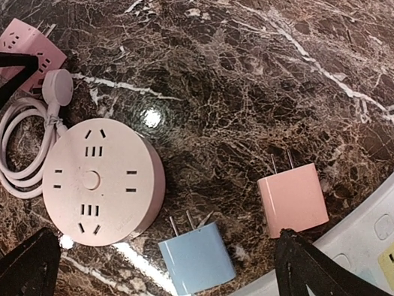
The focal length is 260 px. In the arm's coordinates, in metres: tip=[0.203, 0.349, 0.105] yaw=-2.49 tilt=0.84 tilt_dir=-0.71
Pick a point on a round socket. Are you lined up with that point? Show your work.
Round socket: at (103, 179)
Spot straight below the gripper: (193, 233)
Gap right in the picture ~ -0.066 m
Gap up in the picture ~ 0.039 m
Picture right, in the arm's axes = (cos(yaw), sin(yaw)) = (cos(-2.49), sin(-2.49)) = (-0.795, -0.606)
Picture up, in the arm's axes = (-sin(yaw), cos(yaw)) = (0.606, -0.795)
Move = gap right * picture right + gap up * picture up = -0.066 * (-0.795, -0.606) + 0.039 * (0.606, -0.795) = (0.076, 0.009) m
Target = tip + move = (0.203, 0.349) + (0.076, 0.009) = (0.279, 0.358) m
Length of the move = sqrt(0.076**2 + 0.009**2) = 0.077 m
Lined up (within 0.02 m)? 0.077 >= 0.02, so no
